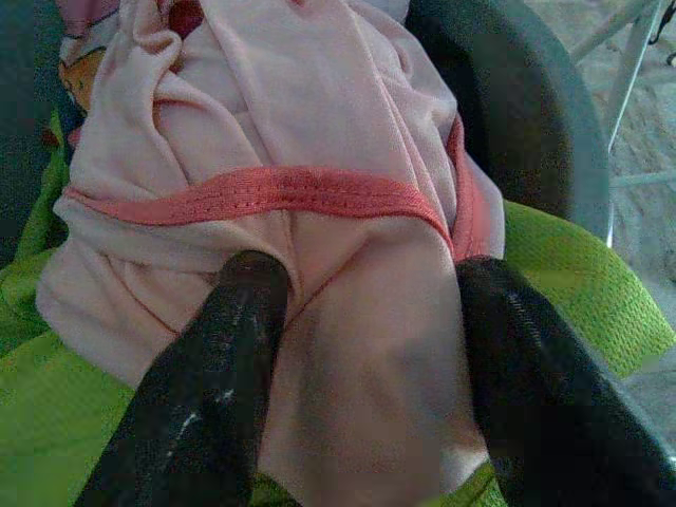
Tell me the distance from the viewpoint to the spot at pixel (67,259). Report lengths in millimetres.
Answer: Approximately 120 mm.
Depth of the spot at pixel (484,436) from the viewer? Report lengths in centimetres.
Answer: Approximately 7.7 cm.
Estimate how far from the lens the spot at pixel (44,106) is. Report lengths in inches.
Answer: Approximately 9.7 in.
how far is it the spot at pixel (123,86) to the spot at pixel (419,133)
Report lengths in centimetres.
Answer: Approximately 8.8 cm.
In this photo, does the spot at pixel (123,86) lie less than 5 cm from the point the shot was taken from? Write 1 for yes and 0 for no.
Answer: 0
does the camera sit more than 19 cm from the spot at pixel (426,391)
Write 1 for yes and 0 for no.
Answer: 0
